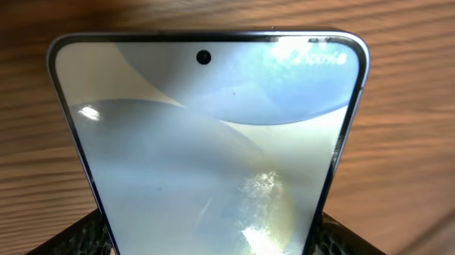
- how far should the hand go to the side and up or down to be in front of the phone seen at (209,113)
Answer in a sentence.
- That's 0.0 cm to the left and 4.9 cm up.
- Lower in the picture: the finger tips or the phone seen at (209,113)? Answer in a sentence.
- In the picture, the finger tips appear lower than the phone seen at (209,113).
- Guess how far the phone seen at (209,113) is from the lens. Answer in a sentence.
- I'd say 6.5 cm.
